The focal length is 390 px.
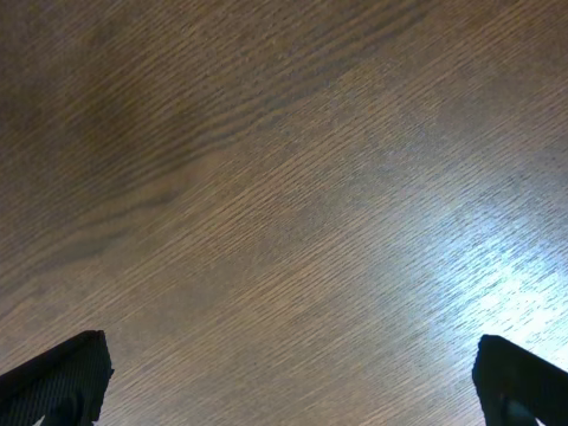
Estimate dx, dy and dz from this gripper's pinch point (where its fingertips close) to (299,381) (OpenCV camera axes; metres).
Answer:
(0.009, 0.069, 0.141)

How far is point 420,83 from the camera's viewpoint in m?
0.207

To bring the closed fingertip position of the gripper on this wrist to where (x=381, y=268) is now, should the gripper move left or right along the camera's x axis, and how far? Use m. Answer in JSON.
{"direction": "right", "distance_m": 0.056}

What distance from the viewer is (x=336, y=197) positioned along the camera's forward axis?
0.217m

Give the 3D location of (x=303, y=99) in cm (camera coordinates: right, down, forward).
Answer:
(1.1, -6.1, 20.8)

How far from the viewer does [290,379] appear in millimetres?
235

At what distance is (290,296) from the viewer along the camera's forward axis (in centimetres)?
22.7

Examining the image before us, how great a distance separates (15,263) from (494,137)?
0.924 feet

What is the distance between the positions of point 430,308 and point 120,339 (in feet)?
0.612

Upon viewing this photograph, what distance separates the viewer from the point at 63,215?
21.7cm

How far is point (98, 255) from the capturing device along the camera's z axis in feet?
0.726

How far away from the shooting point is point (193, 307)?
22.7 centimetres

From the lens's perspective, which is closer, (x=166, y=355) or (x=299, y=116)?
(x=299, y=116)

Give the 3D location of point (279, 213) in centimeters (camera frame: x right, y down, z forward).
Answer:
(-0.2, 0.0, 21.9)

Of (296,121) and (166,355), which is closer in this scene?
(296,121)

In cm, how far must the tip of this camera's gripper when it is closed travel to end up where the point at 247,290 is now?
13.3

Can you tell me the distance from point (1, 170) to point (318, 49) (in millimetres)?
187

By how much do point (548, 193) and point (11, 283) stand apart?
0.316 metres

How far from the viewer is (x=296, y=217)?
21.9 centimetres

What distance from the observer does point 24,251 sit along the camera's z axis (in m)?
0.220

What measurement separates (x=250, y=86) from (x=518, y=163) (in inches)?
6.19

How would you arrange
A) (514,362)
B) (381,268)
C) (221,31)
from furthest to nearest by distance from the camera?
(381,268)
(221,31)
(514,362)

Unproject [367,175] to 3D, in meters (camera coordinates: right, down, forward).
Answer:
(0.047, -0.021, 0.215)

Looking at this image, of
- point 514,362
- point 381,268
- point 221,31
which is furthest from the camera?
point 381,268

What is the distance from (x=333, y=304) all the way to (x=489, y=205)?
107 millimetres

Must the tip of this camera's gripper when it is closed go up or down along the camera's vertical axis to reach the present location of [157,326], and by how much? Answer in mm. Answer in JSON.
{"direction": "down", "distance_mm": 33}

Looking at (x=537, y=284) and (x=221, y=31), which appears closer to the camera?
(x=221, y=31)
